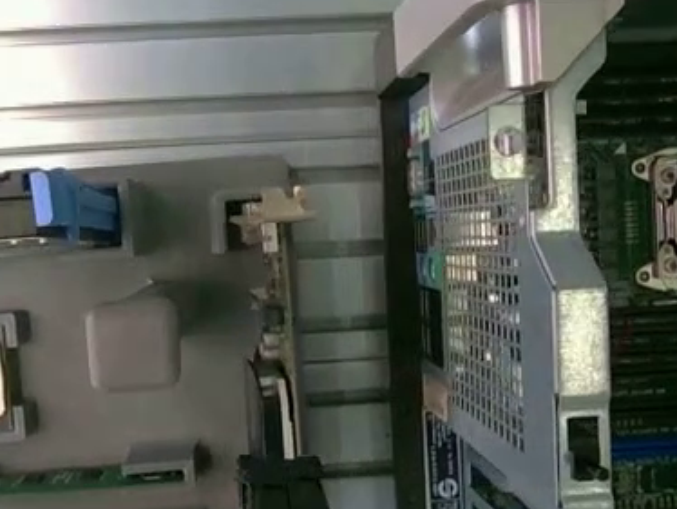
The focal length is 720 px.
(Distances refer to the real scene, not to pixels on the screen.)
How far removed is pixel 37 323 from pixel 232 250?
0.371 ft

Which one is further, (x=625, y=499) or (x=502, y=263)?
(x=625, y=499)

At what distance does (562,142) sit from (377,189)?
156 mm

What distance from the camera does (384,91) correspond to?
35.9cm

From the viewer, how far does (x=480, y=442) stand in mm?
294

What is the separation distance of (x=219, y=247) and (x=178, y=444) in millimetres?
111

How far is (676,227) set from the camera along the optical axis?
38.5 cm

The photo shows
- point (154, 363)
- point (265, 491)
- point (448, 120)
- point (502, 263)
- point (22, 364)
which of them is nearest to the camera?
point (265, 491)

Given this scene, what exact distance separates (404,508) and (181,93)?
24.6 centimetres

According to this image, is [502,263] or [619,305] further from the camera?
[619,305]

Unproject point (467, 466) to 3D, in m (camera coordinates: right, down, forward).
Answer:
(0.065, 0.108, 0.372)

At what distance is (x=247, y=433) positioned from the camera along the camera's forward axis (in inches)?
14.48

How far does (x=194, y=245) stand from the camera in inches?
14.34

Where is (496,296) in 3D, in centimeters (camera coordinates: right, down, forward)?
(5.7, 1.5, 27.0)

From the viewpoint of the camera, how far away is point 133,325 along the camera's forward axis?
0.744 feet

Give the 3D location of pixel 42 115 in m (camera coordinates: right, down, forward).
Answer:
(-0.156, -0.074, 0.360)

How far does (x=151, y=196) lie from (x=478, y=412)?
190 millimetres

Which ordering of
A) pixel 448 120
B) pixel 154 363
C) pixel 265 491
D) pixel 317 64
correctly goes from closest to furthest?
1. pixel 265 491
2. pixel 154 363
3. pixel 448 120
4. pixel 317 64

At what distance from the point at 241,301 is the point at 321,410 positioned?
0.244 feet

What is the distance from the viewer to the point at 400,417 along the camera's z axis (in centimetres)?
37.6

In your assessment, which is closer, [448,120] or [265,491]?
[265,491]

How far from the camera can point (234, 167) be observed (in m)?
0.369

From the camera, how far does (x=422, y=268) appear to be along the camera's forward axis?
36.2 cm
